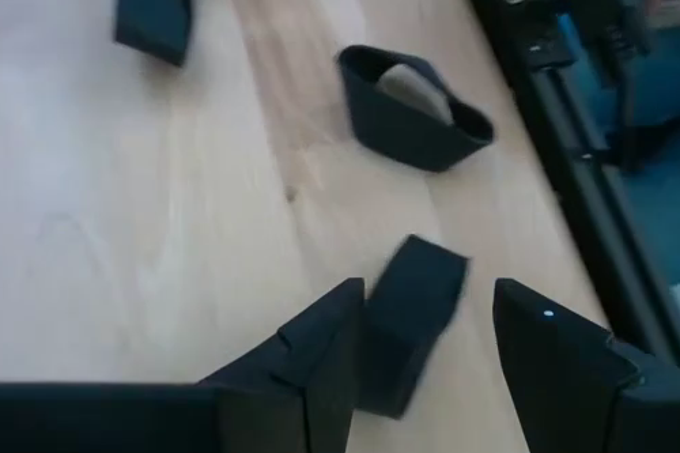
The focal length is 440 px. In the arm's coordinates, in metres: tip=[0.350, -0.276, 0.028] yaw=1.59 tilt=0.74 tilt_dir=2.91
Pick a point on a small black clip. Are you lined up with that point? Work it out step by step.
Small black clip: pixel (408, 323)
Going straight down, the gripper lands at: (410, 310)
Offset right in the picture ≈ -0.001 m
Offset up in the picture ≈ -0.003 m
Picture right, in the arm's axes = (cos(yaw), sin(yaw)) = (cos(1.59), sin(1.59)) = (-0.019, 1.000)
Picture up, in the arm's axes = (-sin(yaw), cos(yaw)) = (-1.000, -0.019)
Move = offset right · picture right + offset up · picture up = -0.001 · (-0.019, 1.000) + (-0.003) · (-1.000, -0.019) = (0.003, -0.001) m
New position = tip + move = (0.350, -0.276) + (0.003, -0.001) = (0.353, -0.277) m
Distance to move = √(0.003² + (-0.001)²) = 0.003 m
Lined up (within 0.02 m)? 0.003 < 0.02, so yes
